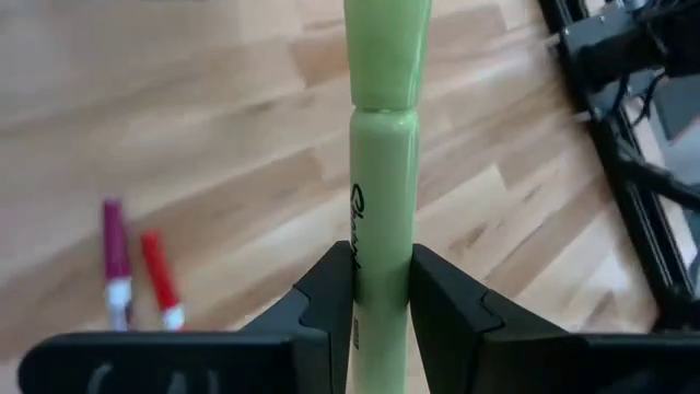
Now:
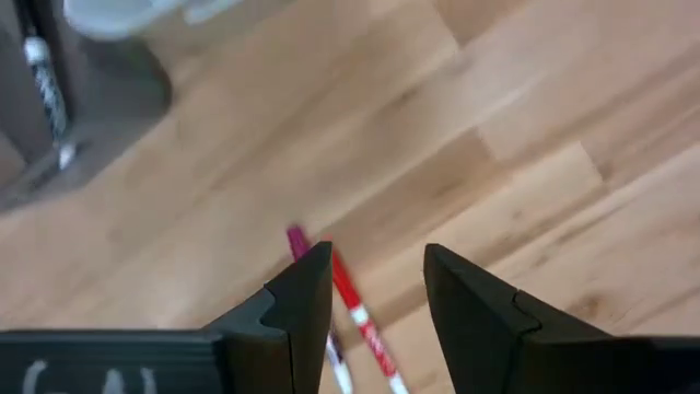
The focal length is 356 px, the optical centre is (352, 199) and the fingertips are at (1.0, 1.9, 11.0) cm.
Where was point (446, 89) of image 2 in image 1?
[292, 113]
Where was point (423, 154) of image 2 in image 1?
[266, 160]
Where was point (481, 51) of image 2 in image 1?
[320, 96]
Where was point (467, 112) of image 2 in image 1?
[307, 135]
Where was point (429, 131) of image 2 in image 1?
[275, 141]
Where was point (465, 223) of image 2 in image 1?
[295, 229]
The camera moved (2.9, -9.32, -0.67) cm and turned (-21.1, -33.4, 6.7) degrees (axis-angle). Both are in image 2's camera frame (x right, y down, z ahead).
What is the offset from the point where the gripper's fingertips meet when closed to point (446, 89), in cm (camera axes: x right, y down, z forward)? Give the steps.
Same point in image 1: (292, 113)
Lens distortion: small
With the camera's turn undone = (292, 113) rotated by (21.1, 33.4, -6.7) degrees = (498, -69)
Parallax in y = -69 - 89 = -158 px
Pixels from centre = -69 - 199 = -268 px
Depth = (focal length * move down - pixels from centre * move ahead) / parallax = (356 * (-9.32) - (-268) * (-0.67)) / (-158) = (-3317.92 - 179.56) / (-158) = -3497.48 / (-158) = 22.1 cm
Right of the camera = (x - centre x) * depth / focal length = (446 - 352) * 22.1 / 356 = 5.8 cm
Down from the camera = (y - centre y) * depth / focal length = (89 - 199) * 22.1 / 356 = -6.8 cm
Offset = (right, down, depth) - fingertips = (5.8, -6.8, 22.1) - (1.0, 1.9, 11.0) = (4.8, -8.7, 11.1) cm
If I closed now, would that point be between the fingertips? no
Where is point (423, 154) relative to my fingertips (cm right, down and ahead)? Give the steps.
Same point in image 1: (266, 160)
Lens distortion: small
With the camera's turn undone = (266, 160) rotated by (21.1, 33.4, -6.7) degrees = (471, 6)
Parallax in y = 6 - 154 = -148 px
Pixels from centre = 6 - 199 = -193 px
Depth = (focal length * move down - pixels from centre * move ahead) / parallax = (356 * (-9.32) - (-193) * (-0.67)) / (-148) = (-3317.92 - 129.31) / (-148) = -3447.23 / (-148) = 23.3 cm
Right of the camera = (x - centre x) * depth / focal length = (423 - 352) * 23.3 / 356 = 4.6 cm
Down from the camera = (y - centre y) * depth / focal length = (154 - 199) * 23.3 / 356 = -2.9 cm
Offset = (right, down, depth) - fingertips = (4.6, -2.9, 23.3) - (1.0, 1.9, 11.0) = (3.6, -4.8, 12.3) cm
If I closed now, would that point be between the fingertips? no
